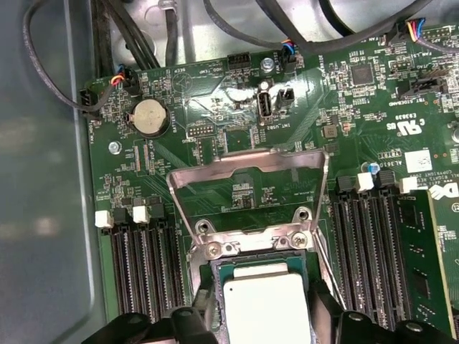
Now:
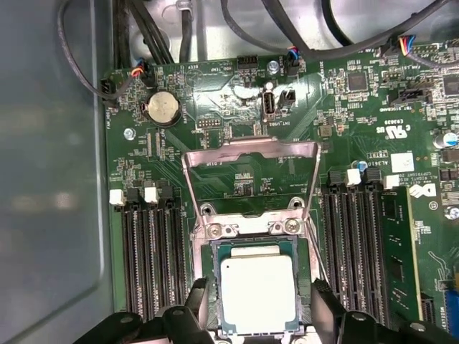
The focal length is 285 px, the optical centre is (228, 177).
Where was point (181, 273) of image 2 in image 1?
[179, 298]
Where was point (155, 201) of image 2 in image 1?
[145, 221]
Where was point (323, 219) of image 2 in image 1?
[333, 230]
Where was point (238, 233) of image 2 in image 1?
[239, 250]
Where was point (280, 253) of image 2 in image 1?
[289, 271]
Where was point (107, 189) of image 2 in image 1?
[94, 210]
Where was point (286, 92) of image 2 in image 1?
[283, 91]
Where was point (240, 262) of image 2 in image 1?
[245, 284]
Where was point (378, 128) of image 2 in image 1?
[388, 125]
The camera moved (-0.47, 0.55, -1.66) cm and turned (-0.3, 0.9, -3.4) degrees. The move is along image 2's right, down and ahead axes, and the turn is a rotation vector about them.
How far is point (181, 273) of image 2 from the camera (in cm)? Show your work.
In image 1: (179, 298)
Lens distortion: small
With the camera's turn undone = (179, 298) rotated by (0.3, -0.9, 3.4) degrees = (167, 293)
Parallax in y = 293 − 273 = 20 px
Pixels from centre = 293 − 177 = 116 px
Depth = (focal length × move down − pixels from centre × move ahead) / parallax = (285 × 0.55 − 116 × (-1.66)) / 20 = (156.75 − (-192.56)) / 20 = 349.31 / 20 = 17.5 cm
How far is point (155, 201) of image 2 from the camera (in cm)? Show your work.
In image 1: (145, 221)
Lens distortion: small
With the camera's turn undone = (145, 221) rotated by (0.3, -0.9, 3.4) degrees = (138, 215)
Parallax in x = 138 − 155 = -17 px
Pixels from centre = 138 − 228 = -90 px
Depth = (focal length × move right − pixels from centre × move ahead) / parallax = (285 × (-0.47) − (-90) × (-1.66)) / (-17) = (-133.95 − 149.4) / (-17) = -283.35 / (-17) = 16.7 cm
